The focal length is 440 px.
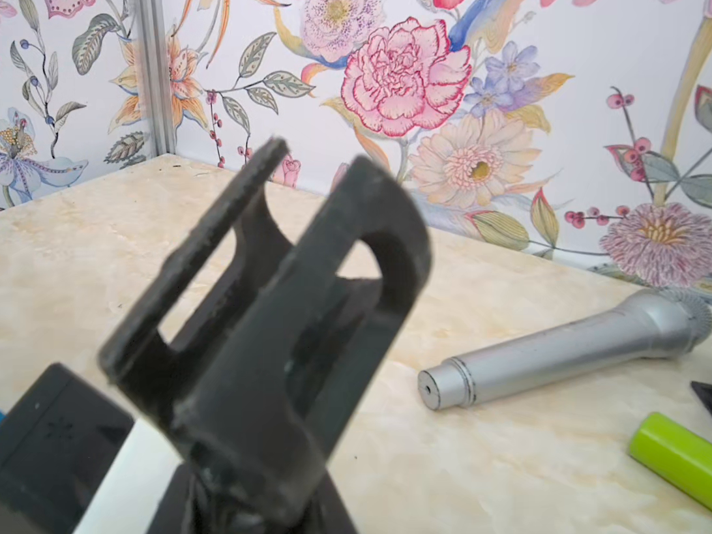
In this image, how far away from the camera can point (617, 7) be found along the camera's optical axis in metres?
0.465

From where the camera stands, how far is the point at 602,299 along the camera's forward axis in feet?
1.664

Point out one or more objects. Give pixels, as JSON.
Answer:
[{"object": "clip", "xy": [266, 302]}]

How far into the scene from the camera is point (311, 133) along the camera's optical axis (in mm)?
645

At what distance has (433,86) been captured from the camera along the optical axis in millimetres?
554

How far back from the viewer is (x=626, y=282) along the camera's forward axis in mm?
541

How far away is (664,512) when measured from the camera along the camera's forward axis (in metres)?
0.311

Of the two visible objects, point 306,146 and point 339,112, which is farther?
point 306,146

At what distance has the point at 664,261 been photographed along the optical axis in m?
0.542

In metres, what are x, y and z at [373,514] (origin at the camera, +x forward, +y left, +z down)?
(0.270, -0.006, 0.132)

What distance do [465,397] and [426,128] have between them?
1.138 ft

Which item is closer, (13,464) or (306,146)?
(13,464)

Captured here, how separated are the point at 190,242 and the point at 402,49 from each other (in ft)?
1.795

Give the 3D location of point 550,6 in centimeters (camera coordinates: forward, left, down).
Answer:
(48.3, -18.4, -24.2)

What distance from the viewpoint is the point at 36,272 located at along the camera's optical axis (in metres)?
0.404

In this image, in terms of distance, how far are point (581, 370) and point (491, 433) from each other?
0.087m

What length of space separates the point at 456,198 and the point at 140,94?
545mm

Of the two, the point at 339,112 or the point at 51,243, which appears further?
the point at 339,112
